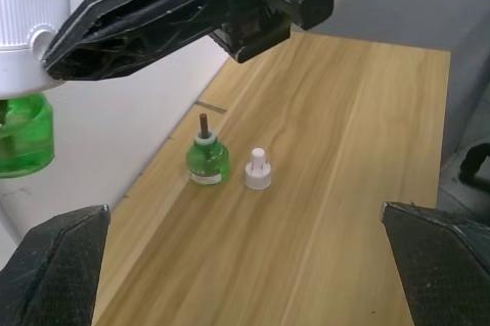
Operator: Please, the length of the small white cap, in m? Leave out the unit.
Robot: 0.044
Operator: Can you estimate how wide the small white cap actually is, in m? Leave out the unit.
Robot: 0.026
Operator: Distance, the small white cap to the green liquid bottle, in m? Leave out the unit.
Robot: 0.281
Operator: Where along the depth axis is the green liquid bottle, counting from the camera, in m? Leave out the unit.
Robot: 0.159
